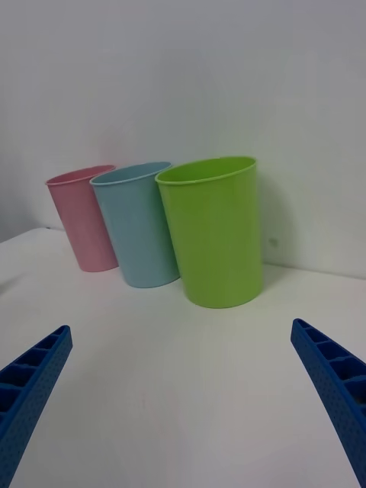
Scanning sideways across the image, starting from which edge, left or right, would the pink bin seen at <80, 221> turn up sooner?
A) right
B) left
B) left
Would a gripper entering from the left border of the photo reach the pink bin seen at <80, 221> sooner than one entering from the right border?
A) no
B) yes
B) yes
